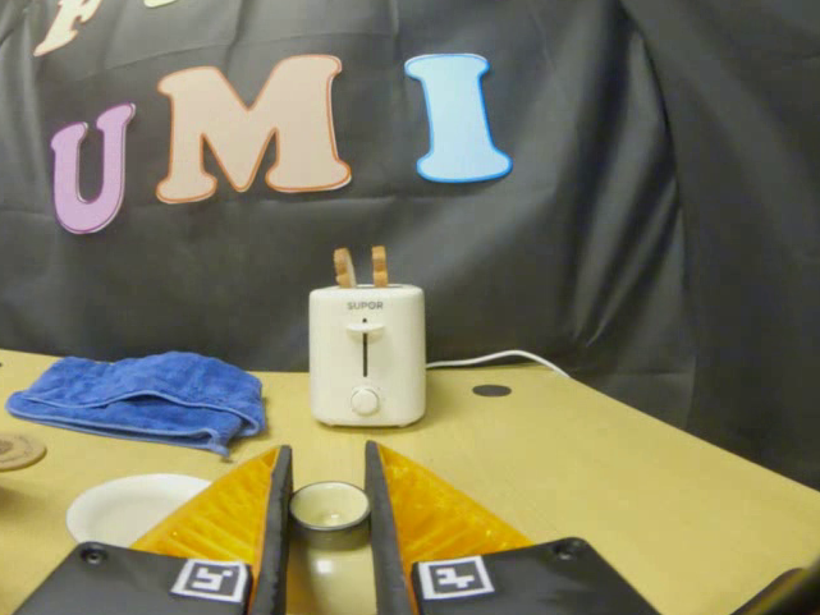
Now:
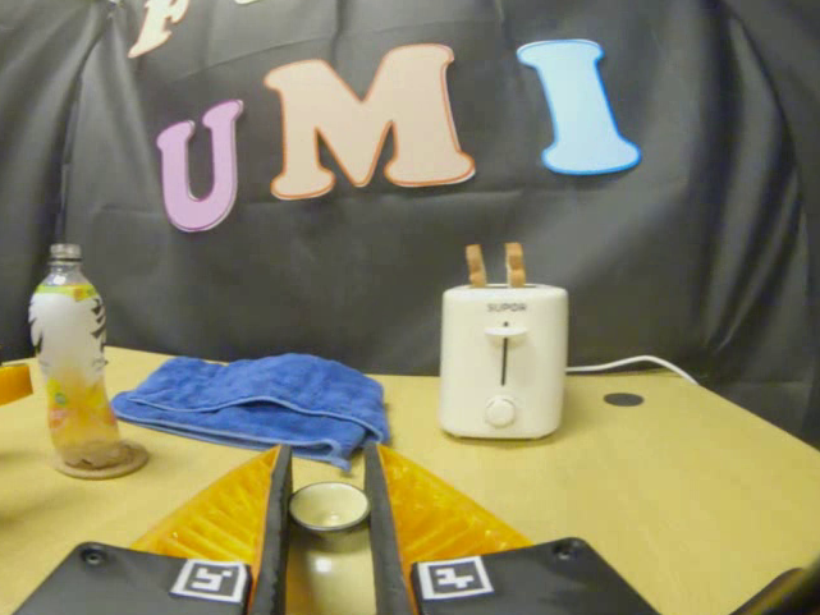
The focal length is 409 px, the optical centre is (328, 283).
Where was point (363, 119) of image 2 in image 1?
[248, 126]
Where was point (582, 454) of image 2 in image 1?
[449, 441]
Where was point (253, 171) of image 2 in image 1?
[141, 175]
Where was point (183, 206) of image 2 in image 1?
[72, 208]
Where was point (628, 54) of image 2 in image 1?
[514, 68]
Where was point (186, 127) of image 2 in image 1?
[79, 129]
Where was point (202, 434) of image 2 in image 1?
[93, 427]
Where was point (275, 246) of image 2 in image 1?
[158, 248]
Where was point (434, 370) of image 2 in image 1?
[305, 365]
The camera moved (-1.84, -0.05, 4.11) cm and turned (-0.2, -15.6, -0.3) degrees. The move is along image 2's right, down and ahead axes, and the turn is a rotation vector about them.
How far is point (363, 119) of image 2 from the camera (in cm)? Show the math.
In image 1: (248, 126)
Lens distortion: too large to triangulate
Depth ≈ 74.0 cm
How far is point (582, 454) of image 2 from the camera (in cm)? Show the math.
In image 1: (449, 441)
Lens distortion: too large to triangulate
Depth ≈ 33.0 cm
